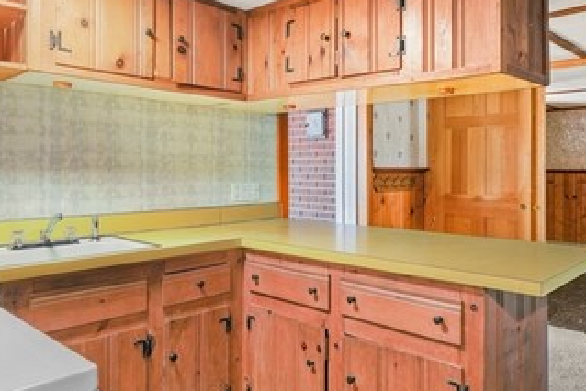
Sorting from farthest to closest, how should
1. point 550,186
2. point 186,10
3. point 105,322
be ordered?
1. point 550,186
2. point 186,10
3. point 105,322

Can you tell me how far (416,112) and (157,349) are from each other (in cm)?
303

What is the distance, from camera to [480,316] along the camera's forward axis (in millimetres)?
1666

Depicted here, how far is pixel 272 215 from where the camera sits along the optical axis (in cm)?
359

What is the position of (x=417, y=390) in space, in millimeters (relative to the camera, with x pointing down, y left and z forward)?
(705, -465, 1865)

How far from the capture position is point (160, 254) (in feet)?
7.73

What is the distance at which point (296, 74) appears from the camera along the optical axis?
273cm

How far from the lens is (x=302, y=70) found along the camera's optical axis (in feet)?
8.87

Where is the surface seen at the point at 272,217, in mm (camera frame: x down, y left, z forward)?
(139, 111, 3579)

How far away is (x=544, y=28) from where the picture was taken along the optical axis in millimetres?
2149

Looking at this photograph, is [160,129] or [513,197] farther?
[513,197]

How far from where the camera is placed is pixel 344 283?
2120 millimetres

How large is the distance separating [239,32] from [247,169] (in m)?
0.90

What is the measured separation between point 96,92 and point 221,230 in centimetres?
97

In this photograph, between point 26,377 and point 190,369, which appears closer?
point 26,377

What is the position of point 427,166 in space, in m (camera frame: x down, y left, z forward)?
(-0.27, -1.21, 4.43)

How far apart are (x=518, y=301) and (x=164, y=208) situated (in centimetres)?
204

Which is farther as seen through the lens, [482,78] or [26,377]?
[482,78]

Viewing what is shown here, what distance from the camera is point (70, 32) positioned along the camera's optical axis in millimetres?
2416

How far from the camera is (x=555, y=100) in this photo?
5961 millimetres

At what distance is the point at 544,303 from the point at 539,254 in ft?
0.77

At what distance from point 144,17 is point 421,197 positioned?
281cm

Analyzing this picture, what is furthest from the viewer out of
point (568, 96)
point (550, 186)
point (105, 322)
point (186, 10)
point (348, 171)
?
point (550, 186)
